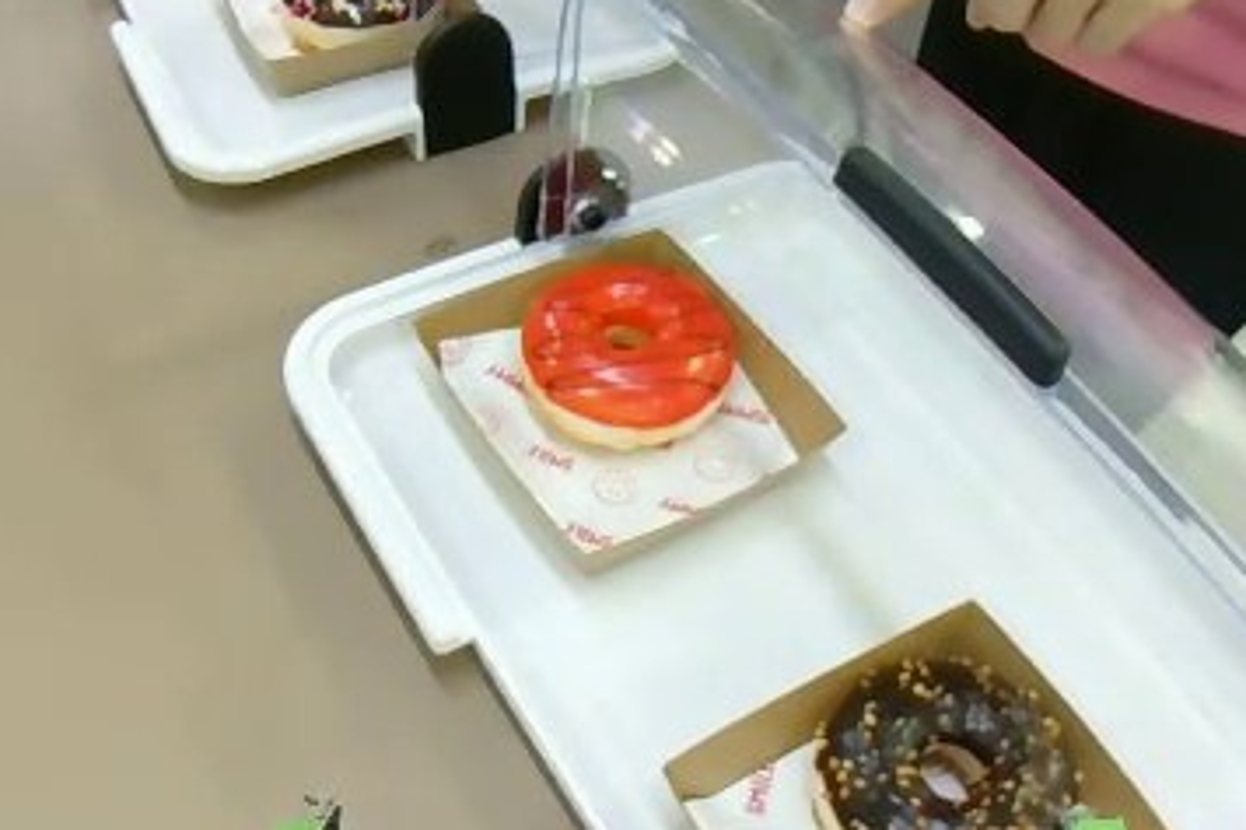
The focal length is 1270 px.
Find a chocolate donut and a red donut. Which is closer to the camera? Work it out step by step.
Chocolate donut: pixel (946, 779), depth ≈ 42.8 cm
Red donut: pixel (628, 348), depth ≈ 52.4 cm
Depths: 42.8 < 52.4
Answer: chocolate donut
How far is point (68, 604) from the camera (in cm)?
46.5
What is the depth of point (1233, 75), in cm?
66.6
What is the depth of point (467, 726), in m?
0.456
